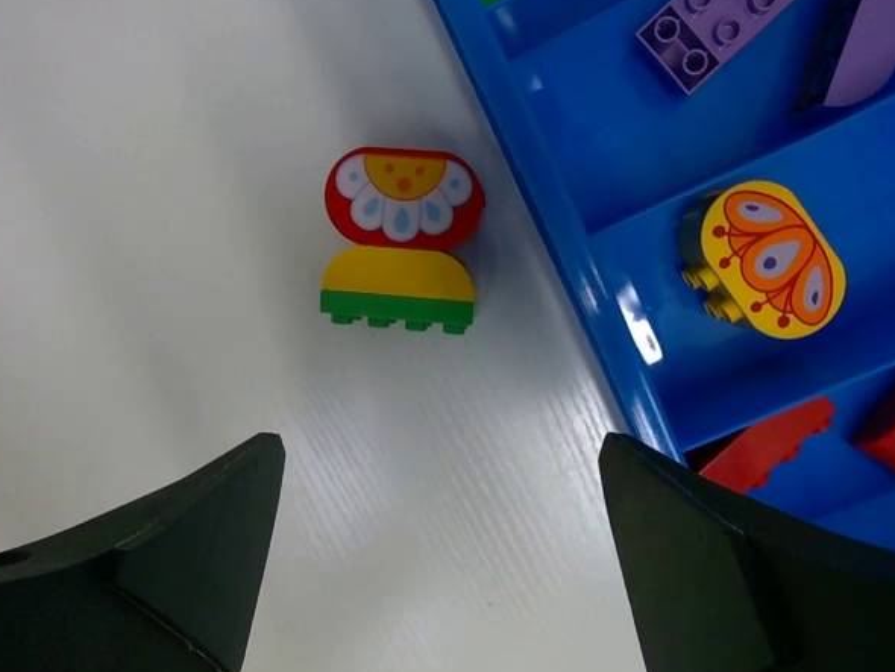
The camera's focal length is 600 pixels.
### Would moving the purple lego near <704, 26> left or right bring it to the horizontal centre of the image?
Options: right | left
left

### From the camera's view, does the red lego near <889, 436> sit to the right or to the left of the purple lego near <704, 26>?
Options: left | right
right

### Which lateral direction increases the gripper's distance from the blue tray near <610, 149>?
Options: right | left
left

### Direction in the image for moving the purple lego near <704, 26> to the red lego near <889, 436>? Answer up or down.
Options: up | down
down

